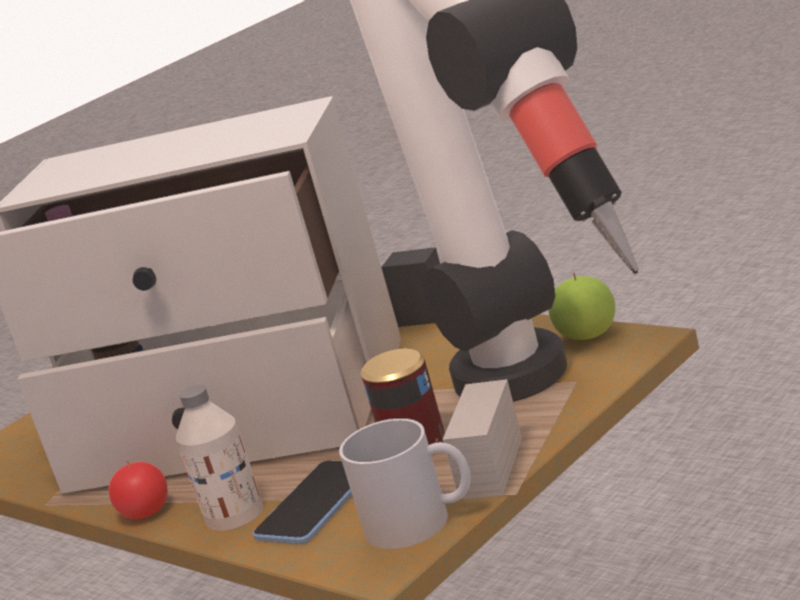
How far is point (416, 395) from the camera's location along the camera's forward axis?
5.620 feet

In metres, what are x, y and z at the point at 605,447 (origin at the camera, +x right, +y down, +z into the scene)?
(0.386, 0.277, 2.894)

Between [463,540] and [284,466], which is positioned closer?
[463,540]

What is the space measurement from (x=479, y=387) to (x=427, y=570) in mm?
247

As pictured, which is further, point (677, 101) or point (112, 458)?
point (677, 101)

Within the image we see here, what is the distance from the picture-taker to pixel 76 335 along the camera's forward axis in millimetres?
1820

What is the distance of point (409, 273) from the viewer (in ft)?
6.777

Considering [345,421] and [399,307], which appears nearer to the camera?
[345,421]

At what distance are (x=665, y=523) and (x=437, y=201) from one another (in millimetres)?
1049

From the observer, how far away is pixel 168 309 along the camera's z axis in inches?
70.47

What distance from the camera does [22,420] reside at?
2.147 meters

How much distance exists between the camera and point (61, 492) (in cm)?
188.1

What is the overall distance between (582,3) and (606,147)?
1.925m

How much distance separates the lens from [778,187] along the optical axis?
152.55 inches

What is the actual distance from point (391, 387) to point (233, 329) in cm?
34.2

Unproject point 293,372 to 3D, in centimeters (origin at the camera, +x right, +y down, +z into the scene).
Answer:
(-12.2, 8.3, 177.3)

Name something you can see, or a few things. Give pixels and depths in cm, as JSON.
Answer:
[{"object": "box", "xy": [409, 284], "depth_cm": 207.3}, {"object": "mug", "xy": [399, 482], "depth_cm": 155.0}]

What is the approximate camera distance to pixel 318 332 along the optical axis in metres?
1.748
